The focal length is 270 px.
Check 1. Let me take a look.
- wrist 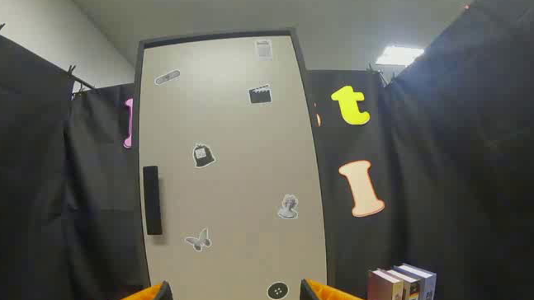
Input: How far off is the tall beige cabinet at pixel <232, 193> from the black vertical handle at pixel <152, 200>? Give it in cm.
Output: 15.1
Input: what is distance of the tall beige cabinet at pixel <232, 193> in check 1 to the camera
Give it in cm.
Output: 47.7
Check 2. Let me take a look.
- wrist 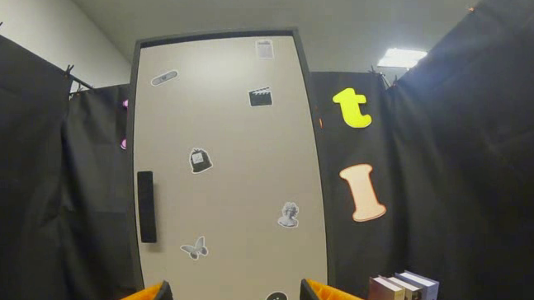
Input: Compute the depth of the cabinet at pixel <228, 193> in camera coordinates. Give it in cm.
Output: 45.9
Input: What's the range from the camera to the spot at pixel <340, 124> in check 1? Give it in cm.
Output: 146.9
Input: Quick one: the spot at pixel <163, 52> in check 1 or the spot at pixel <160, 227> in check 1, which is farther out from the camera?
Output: spot at pixel <163, 52> in check 1
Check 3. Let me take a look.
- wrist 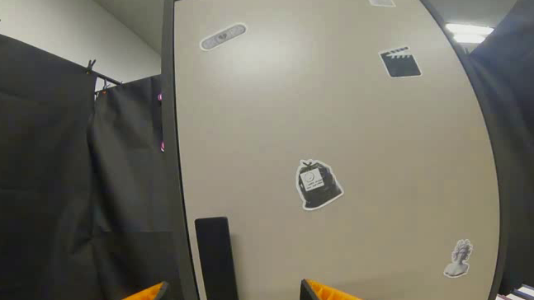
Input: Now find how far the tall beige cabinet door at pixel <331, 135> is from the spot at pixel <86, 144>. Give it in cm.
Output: 129.8
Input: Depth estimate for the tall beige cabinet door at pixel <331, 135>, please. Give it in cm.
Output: 24.5
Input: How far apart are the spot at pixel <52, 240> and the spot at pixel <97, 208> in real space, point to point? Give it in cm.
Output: 28.8
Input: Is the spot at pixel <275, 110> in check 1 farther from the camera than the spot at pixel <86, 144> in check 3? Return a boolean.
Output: false
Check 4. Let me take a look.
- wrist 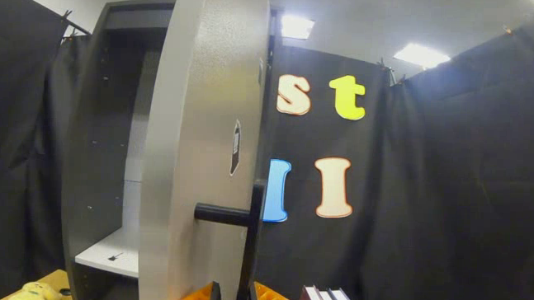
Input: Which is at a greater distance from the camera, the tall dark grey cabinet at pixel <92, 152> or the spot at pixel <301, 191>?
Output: spot at pixel <301, 191>
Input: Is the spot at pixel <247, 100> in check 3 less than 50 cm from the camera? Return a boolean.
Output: true
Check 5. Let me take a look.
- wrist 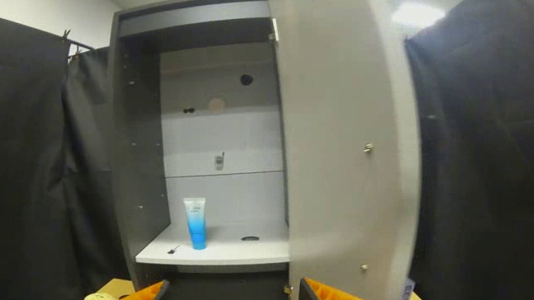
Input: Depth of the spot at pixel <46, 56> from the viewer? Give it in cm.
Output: 95.4
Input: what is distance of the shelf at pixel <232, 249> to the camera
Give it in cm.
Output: 53.7
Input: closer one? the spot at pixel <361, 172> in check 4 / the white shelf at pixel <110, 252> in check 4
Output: white shelf at pixel <110, 252> in check 4
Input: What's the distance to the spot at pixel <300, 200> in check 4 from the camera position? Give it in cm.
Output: 120.2
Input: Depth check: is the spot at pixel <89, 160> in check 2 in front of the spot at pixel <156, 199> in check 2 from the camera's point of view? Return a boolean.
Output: false
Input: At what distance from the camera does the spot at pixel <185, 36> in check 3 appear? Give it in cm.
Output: 28.0
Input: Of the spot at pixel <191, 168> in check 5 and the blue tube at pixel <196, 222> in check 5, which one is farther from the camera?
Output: spot at pixel <191, 168> in check 5
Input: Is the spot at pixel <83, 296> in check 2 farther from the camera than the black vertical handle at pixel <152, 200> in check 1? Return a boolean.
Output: true
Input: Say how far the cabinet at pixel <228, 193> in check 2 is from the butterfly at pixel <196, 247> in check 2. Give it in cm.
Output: 12.5
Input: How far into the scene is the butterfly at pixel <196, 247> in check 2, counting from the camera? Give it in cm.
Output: 43.2
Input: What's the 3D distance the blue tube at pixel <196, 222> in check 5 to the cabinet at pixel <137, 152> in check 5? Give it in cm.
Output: 23.2
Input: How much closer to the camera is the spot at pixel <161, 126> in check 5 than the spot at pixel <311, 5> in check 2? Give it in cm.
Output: 155.5
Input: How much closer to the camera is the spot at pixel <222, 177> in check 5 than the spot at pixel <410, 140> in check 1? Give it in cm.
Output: 34.8
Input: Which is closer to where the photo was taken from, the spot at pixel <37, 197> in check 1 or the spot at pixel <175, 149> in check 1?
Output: spot at pixel <175, 149> in check 1
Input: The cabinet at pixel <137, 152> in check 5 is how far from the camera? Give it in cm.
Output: 57.6
